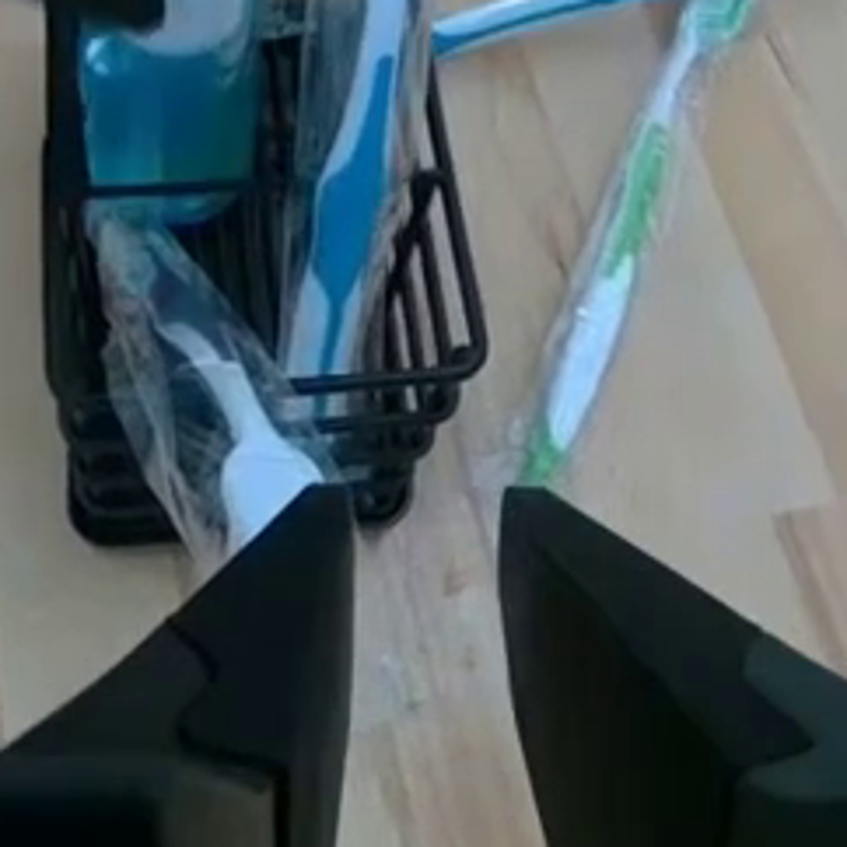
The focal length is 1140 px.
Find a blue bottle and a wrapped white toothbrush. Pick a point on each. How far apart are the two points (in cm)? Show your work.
Blue bottle: pixel (138, 117), depth ≈ 19.0 cm
Wrapped white toothbrush: pixel (197, 404), depth ≈ 19.8 cm
Gap across the image ≈ 4.9 cm
Depth gap = 19.8 - 19.0 = 0.8 cm
Total distance = √(gap across the image² + depth gap²) = √(4.9² + 0.8²) = 5.0 cm
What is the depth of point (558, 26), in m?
0.355
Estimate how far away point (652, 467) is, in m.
0.299
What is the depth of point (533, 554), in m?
0.088
